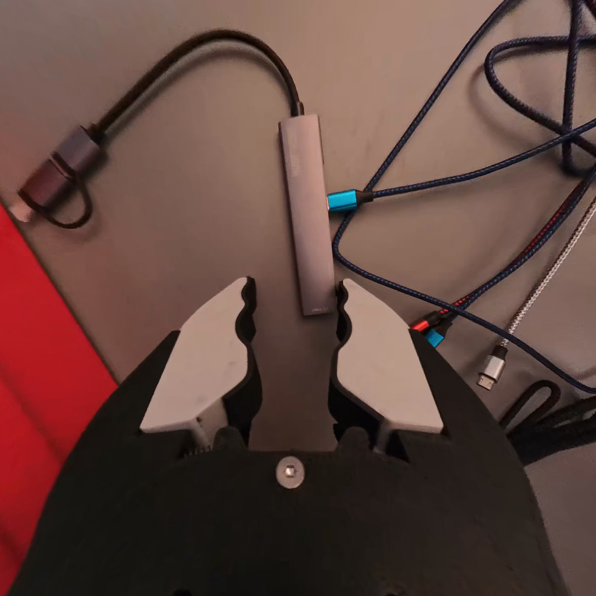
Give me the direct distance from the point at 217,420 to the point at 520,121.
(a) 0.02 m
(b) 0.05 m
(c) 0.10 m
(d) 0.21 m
(d)
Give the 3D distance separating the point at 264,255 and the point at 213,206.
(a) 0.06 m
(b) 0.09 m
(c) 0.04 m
(c)
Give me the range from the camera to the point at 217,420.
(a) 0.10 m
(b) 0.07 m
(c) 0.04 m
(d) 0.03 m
(b)
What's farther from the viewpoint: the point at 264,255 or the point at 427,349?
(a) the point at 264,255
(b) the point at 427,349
(a)
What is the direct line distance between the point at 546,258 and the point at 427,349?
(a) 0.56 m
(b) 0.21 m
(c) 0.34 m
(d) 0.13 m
(d)
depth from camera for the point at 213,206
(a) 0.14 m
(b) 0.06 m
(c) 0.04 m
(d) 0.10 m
(a)
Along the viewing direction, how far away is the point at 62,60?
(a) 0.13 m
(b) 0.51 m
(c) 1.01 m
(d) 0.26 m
(a)
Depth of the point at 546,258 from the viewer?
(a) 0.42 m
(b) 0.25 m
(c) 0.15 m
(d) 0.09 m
(c)
